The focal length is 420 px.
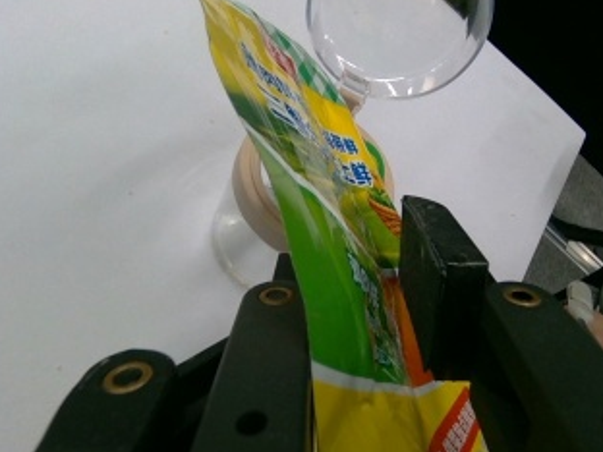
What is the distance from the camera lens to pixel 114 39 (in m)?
0.301

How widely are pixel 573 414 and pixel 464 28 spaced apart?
17.6 cm

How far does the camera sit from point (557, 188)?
15.62 inches

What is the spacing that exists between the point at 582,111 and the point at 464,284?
1.167 meters

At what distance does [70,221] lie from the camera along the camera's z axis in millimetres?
248

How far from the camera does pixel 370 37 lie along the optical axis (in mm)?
197

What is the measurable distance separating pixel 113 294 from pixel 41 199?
0.069 metres

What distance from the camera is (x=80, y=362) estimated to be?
0.224 m

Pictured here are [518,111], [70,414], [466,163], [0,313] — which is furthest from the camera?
[518,111]

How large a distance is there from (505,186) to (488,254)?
0.076 metres

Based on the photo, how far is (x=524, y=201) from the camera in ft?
1.226

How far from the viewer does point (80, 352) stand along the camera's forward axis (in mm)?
226

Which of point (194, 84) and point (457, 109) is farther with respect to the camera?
point (457, 109)

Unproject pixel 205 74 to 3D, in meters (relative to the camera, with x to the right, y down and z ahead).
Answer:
(-0.070, -0.112, 0.314)

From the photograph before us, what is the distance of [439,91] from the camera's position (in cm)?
38.9

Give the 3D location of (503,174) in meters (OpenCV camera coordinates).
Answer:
(0.188, -0.048, 0.377)

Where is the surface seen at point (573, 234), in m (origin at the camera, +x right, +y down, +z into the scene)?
(0.866, 0.028, 1.273)

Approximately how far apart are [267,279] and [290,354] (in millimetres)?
211

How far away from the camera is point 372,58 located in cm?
20.3

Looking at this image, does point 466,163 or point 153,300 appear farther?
point 466,163

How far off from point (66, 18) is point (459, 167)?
0.319 m

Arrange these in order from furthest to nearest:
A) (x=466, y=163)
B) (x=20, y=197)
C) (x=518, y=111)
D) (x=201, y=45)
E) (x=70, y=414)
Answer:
(x=518, y=111), (x=466, y=163), (x=201, y=45), (x=20, y=197), (x=70, y=414)

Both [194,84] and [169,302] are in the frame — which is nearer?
[169,302]
